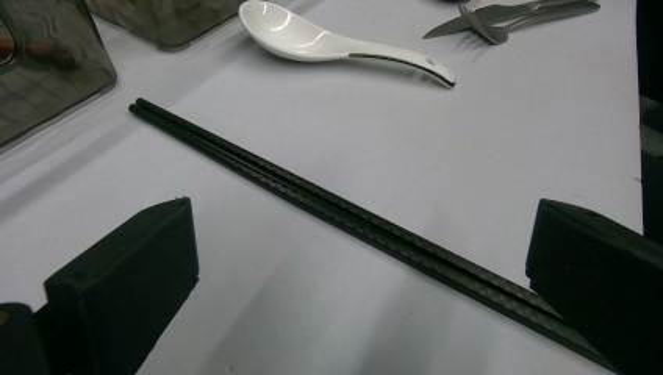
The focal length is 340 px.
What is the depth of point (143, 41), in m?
0.203
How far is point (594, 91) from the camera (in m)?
0.230
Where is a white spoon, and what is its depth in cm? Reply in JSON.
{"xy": [296, 39], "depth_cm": 20.0}
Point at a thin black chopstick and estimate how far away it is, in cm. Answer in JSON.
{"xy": [447, 267], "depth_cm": 13.8}
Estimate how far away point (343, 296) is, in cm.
12.8
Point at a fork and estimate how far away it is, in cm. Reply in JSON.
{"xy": [493, 33], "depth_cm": 25.5}
